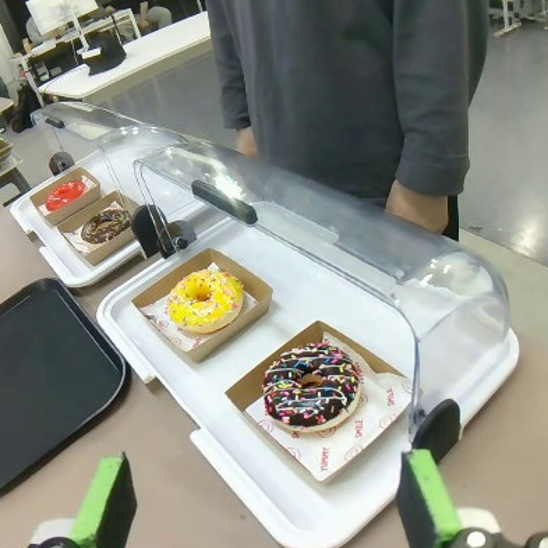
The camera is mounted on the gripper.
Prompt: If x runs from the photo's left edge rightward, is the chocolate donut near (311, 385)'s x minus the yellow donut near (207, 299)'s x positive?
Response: yes

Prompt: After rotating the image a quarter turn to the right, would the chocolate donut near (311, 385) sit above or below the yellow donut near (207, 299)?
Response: below

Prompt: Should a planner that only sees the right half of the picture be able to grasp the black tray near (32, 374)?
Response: no

